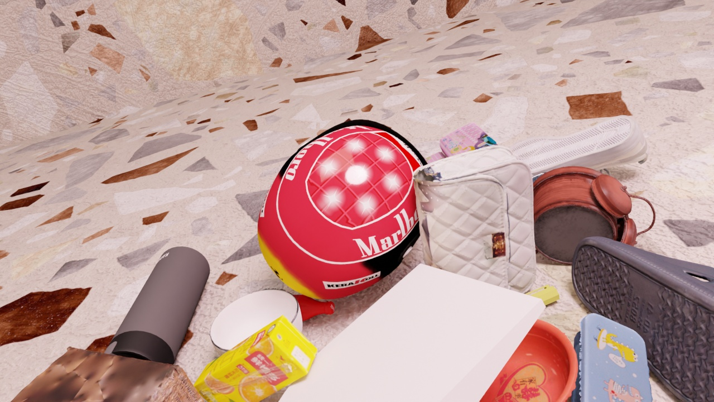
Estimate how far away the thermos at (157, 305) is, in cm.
71.8
